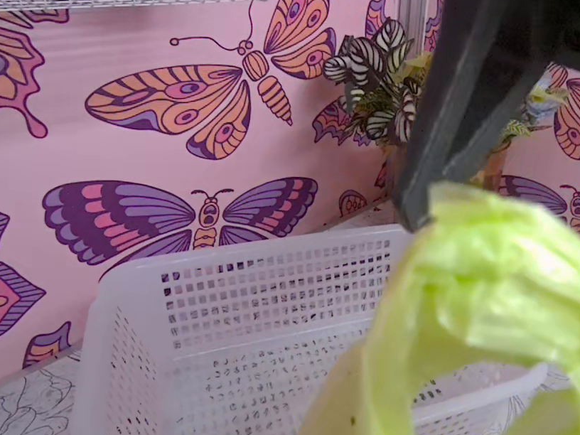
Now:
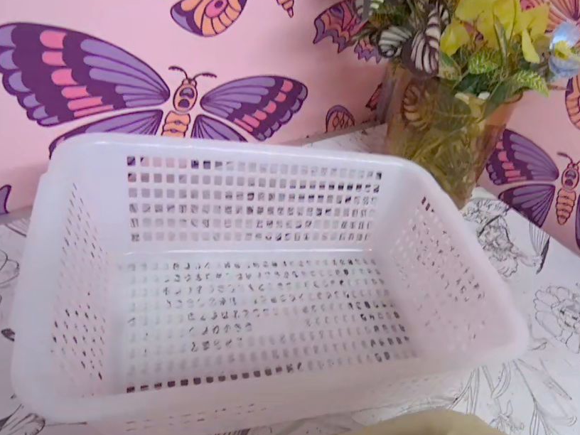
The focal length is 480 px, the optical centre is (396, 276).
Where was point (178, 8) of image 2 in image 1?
[192, 142]
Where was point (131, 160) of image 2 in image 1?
[165, 277]
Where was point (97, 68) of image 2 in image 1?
[131, 207]
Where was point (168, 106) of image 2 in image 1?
[195, 225]
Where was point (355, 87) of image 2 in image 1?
[361, 170]
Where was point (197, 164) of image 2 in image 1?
[223, 268]
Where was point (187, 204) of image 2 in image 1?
[218, 306]
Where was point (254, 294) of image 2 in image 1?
[288, 376]
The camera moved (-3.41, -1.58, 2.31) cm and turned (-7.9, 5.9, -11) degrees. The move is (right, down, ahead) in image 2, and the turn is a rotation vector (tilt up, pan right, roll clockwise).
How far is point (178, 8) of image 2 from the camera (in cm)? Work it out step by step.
In image 1: (192, 142)
Lens distortion: small, but non-square pixels can throw off triangulation
Estimated depth ≈ 50.1 cm
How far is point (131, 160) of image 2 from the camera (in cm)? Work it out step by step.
In image 1: (165, 277)
Lens distortion: small, but non-square pixels can throw off triangulation
Estimated depth ≈ 42.0 cm
